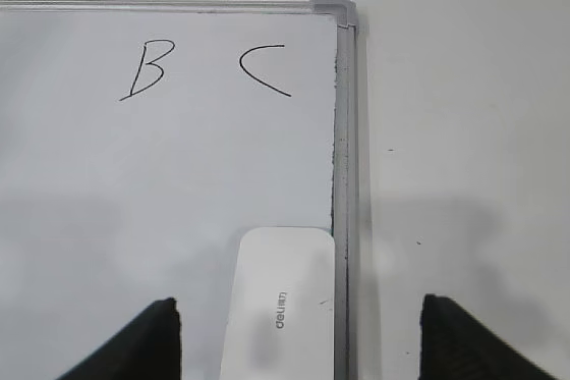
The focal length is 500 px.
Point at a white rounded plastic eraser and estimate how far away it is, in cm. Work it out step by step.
Pixel: (278, 334)
Endpoints: (225, 333), (334, 336)
Size in pixels = √((334 - 225)² + (336 - 333)²) = 109 px
Actual size ≈ 6.1 cm
Distance = focal length · actual size / size in pixels = 500 · 6.1 / 109 = 28.0 cm
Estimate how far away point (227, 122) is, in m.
0.423
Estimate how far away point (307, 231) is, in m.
0.329
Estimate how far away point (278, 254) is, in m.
0.316
